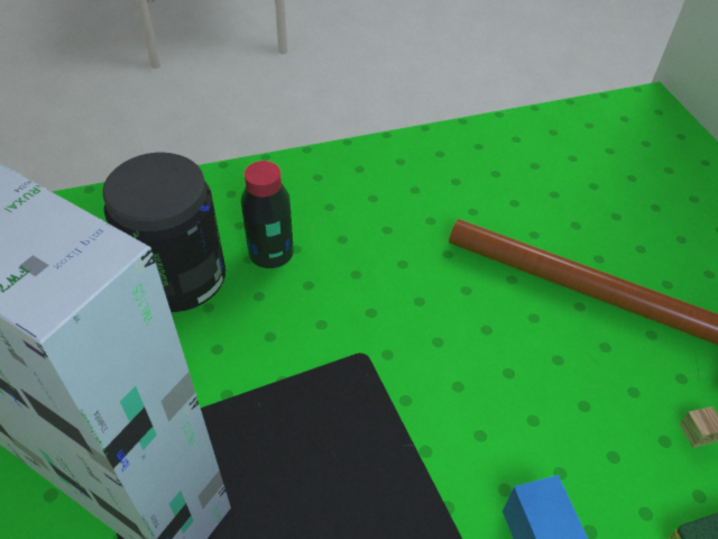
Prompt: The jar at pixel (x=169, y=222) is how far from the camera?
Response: 52.3cm

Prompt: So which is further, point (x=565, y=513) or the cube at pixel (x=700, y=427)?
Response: The cube at pixel (x=700, y=427)

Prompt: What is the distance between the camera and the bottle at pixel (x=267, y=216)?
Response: 58.7cm

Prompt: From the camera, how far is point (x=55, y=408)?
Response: 31.4cm

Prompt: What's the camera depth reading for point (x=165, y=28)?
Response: 220.1cm

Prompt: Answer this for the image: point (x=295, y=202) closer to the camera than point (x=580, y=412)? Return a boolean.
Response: False

